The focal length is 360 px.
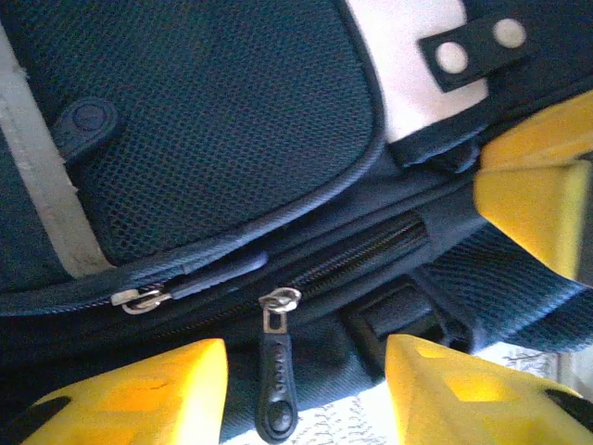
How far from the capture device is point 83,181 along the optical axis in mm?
95

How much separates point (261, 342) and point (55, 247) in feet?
0.208

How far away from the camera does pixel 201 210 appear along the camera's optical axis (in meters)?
0.102

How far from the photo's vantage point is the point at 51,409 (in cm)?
6.1

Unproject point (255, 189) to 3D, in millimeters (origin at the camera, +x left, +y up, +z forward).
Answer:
(13, 10, 108)

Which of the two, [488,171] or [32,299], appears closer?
[32,299]

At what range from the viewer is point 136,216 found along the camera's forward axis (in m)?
0.097

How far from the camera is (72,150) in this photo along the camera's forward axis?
0.305 ft

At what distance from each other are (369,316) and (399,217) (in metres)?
0.039

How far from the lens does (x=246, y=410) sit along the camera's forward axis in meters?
0.111

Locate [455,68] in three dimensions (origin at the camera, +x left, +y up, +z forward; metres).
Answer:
(-0.063, 0.063, 0.145)

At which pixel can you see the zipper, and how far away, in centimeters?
(360, 255), 12.9 centimeters

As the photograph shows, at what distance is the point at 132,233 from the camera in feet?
0.314

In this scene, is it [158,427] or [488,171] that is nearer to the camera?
[158,427]

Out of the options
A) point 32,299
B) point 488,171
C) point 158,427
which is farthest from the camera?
point 488,171

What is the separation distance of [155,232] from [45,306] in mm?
30

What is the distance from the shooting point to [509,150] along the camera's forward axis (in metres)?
0.145

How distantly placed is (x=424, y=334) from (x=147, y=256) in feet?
0.319
